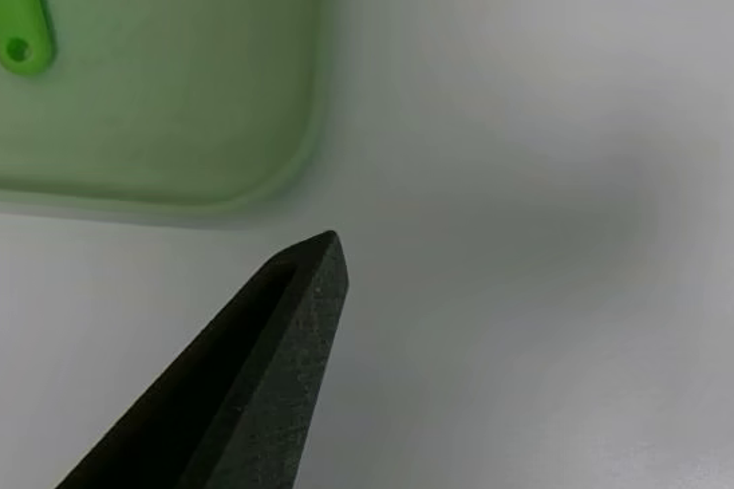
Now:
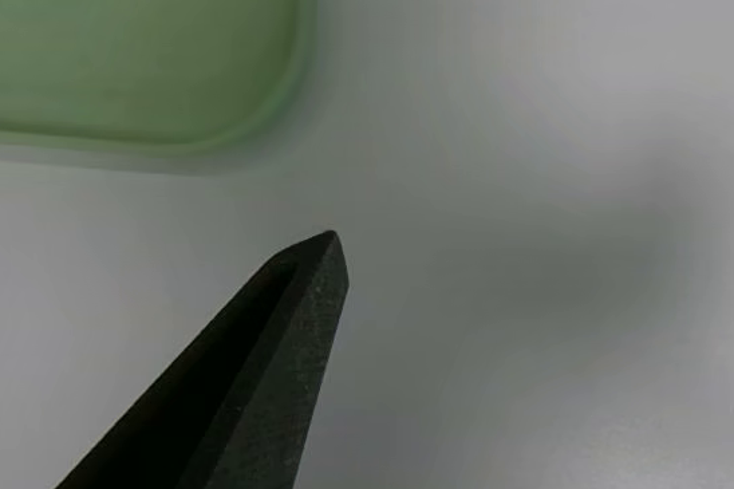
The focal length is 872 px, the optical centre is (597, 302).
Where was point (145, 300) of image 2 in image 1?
[167, 349]
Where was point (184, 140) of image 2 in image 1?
[203, 198]
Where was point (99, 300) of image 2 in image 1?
[124, 349]
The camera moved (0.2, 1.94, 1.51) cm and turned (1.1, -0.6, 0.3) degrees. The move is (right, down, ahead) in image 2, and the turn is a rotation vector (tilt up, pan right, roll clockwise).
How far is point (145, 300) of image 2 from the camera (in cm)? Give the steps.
Same point in image 1: (167, 349)
Lens distortion: small
Without the rotation = (167, 349) rotated by (-1.1, 0.6, -0.3) degrees = (178, 368)
Disparity in y = 368 - 300 = 68 px
Pixels from centre = 368 - 302 = 66 px
Depth = (focal length · move down - pixels from centre · move ahead) / disparity = (872 · 1.94 - 66 · 1.51) / 68 = (1691.68 - 99.66) / 68 = 1592.02 / 68 = 23.4 cm
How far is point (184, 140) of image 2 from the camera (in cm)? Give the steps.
Same point in image 1: (203, 198)
Lens distortion: small
Without the rotation = (203, 198) rotated by (-1.1, 0.6, -0.3) degrees = (214, 217)
Disparity in y = 217 - 140 = 77 px
Pixels from centre = 217 - 302 = -85 px
Depth = (focal length · move down - pixels from centre · move ahead) / disparity = (872 · 1.94 - (-85) · 1.51) / 77 = (1691.68 - (-128.35)) / 77 = 1820.03 / 77 = 23.6 cm
